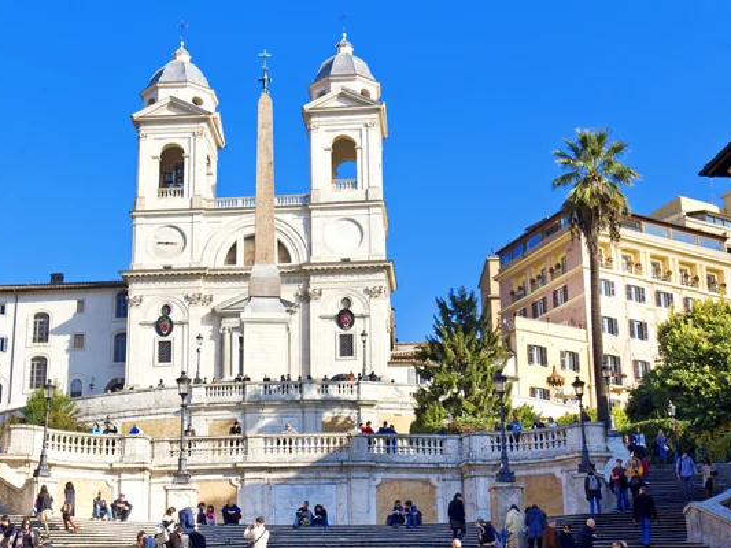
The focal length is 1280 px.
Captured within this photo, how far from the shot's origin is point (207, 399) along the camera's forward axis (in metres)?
52.7

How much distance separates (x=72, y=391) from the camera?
76.5m

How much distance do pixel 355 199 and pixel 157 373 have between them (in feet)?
51.8

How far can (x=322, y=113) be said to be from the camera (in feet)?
260

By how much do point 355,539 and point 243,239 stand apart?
49.8 meters

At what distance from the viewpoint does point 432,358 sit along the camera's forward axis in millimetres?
54700

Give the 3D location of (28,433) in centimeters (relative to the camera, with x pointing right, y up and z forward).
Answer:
(-1020, -483, 3849)

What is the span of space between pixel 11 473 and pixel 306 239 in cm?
4129

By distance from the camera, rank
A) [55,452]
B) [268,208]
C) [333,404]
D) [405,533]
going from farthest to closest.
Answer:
[268,208], [333,404], [55,452], [405,533]

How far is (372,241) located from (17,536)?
167ft

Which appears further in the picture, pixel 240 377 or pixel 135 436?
pixel 240 377

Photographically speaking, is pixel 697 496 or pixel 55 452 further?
pixel 55 452

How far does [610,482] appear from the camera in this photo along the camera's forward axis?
3127cm

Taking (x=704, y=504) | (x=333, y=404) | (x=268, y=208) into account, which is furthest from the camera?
(x=268, y=208)

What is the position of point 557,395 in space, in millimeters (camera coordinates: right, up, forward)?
(10939, -6916, 72966)

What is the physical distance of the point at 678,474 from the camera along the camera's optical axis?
31.3 m

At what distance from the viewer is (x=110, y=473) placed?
39211 millimetres

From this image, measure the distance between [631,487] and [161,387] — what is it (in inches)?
1356

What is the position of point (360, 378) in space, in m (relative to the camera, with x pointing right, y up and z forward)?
(-0.25, -4.75, 57.85)

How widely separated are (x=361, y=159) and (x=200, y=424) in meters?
29.7

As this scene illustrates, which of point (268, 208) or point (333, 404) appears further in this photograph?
point (268, 208)

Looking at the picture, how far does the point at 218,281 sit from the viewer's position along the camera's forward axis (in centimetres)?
7508

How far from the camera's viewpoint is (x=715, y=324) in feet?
195
